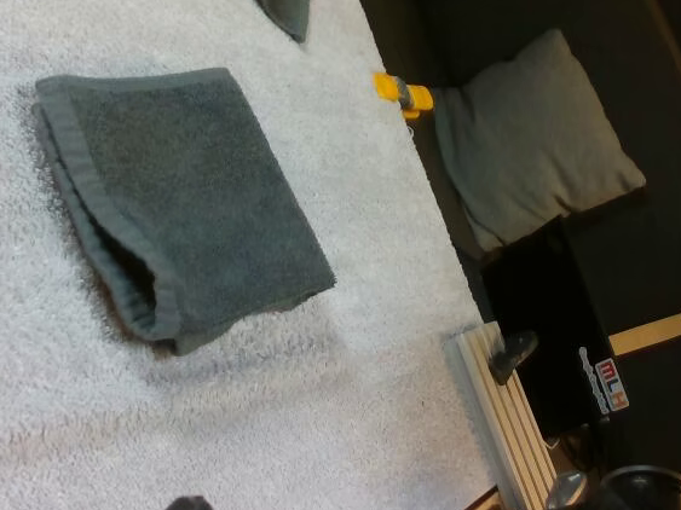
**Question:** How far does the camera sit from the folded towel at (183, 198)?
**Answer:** Roughly 41.5 centimeters from the viewpoint.

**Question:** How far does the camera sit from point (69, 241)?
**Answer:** Roughly 35.8 centimeters from the viewpoint.

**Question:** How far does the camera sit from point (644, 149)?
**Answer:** Roughly 108.0 centimeters from the viewpoint.

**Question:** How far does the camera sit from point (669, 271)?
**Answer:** Roughly 108.8 centimeters from the viewpoint.

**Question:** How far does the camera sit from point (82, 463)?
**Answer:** Roughly 32.5 centimeters from the viewpoint.

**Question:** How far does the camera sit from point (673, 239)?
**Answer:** Roughly 107.8 centimeters from the viewpoint.

